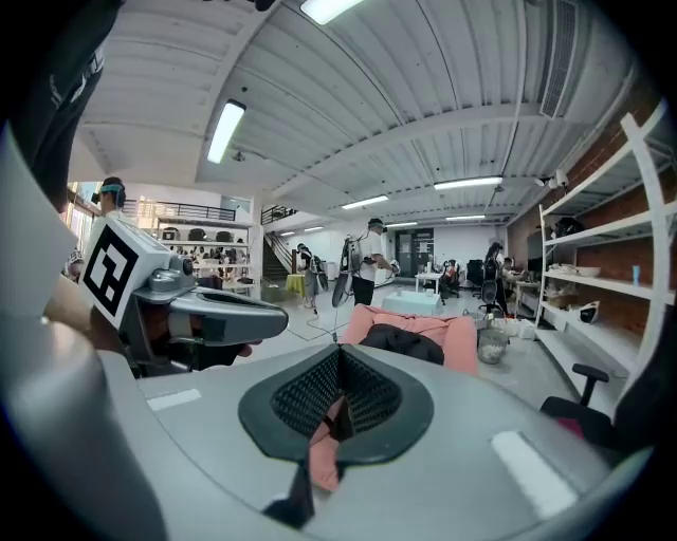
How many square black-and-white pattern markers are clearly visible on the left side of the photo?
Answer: There is one square marker.
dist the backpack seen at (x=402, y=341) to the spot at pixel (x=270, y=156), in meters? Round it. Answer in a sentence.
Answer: A string stretched from the backpack seen at (x=402, y=341) to the spot at pixel (x=270, y=156) would measure 3.3 m.
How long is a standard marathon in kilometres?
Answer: About 42.2 km
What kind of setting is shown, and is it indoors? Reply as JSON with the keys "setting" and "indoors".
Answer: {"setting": "large open workspace", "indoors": true}
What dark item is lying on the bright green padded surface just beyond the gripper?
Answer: The padded surface is pink, not green; a black cloth-like item lies on it.
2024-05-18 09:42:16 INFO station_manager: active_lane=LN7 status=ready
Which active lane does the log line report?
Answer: LN7
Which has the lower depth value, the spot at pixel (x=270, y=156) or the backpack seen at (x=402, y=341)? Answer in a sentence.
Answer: Comparing how far the spot at pixel (x=270, y=156) and the backpack seen at (x=402, y=341) are from the camera, the nearer is the backpack seen at (x=402, y=341).
